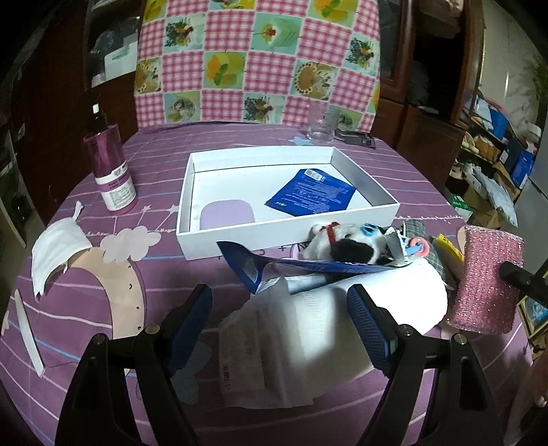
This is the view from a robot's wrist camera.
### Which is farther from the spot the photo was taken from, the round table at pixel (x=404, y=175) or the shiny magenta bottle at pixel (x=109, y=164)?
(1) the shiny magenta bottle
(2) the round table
2

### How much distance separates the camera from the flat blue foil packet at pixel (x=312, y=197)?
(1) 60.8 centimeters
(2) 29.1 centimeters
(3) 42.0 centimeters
2

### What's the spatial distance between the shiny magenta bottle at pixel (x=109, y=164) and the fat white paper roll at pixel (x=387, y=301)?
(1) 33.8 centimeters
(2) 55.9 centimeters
1

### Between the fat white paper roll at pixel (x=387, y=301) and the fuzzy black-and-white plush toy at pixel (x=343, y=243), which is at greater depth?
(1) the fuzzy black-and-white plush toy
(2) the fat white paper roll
1

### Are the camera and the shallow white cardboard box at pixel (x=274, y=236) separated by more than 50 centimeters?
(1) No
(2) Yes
1

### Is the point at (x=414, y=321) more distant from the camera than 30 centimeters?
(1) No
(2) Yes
1

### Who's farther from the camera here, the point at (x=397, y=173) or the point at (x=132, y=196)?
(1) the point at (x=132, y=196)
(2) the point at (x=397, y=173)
2

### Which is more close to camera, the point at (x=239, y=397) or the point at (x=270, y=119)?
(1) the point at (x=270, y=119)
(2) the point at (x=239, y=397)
2

